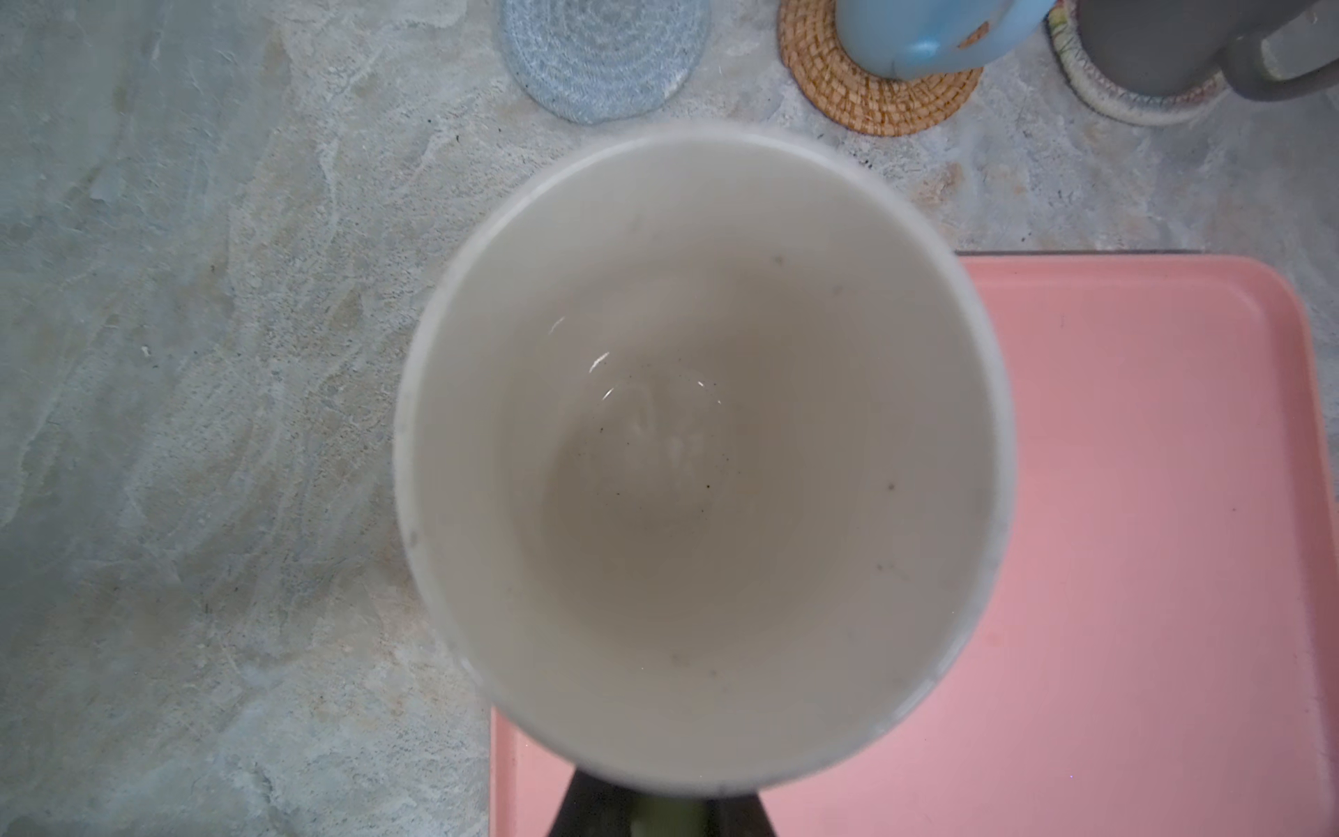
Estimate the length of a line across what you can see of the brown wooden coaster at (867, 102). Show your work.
Real span ~ 9.5 cm
Edge pixels: (779, 34), (950, 115)
Span in pixels = sqrt((950 - 779)**2 + (115 - 34)**2) = 189 px
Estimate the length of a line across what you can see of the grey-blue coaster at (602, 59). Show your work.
Real span ~ 9.5 cm
Edge pixels: (506, 62), (698, 62)
Span in pixels = 698 - 506 = 192 px
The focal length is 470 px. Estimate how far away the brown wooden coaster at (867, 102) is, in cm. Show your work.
Distance from the camera = focal length * real span / span in pixels = 470 * 9.5 / 189 = 23.6 cm
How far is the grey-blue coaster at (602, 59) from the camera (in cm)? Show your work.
Distance from the camera = focal length * real span / span in pixels = 470 * 9.5 / 192 = 23.3 cm
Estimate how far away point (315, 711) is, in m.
0.209
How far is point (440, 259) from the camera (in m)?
0.229
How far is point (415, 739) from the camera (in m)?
0.209
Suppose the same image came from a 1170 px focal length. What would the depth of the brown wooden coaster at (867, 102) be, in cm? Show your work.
Distance from the camera = focal length * real span / span in pixels = 1170 * 9.5 / 189 = 58.8 cm
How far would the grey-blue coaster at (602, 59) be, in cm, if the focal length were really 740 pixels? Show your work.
Distance from the camera = focal length * real span / span in pixels = 740 * 9.5 / 192 = 36.6 cm
